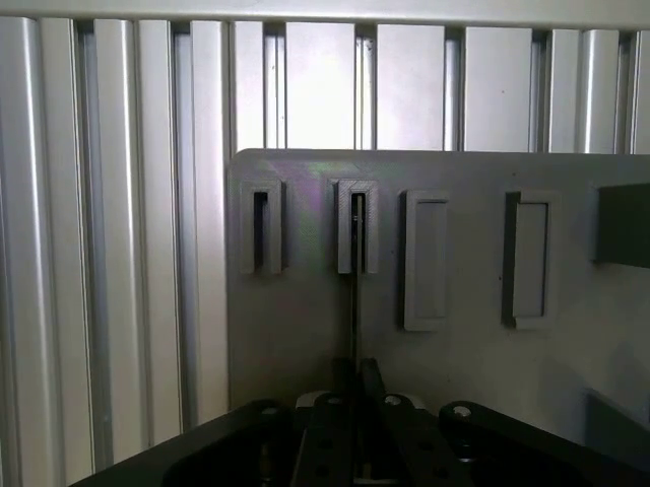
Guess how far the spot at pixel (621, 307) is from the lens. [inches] ~7.1 inches
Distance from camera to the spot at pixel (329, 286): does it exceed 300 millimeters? No
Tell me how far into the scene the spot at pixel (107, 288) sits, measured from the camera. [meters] ~0.174 meters
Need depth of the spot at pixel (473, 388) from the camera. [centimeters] ~17.8 centimeters
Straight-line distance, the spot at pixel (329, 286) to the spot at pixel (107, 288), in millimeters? ~97 millimeters
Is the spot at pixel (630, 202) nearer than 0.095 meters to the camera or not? No
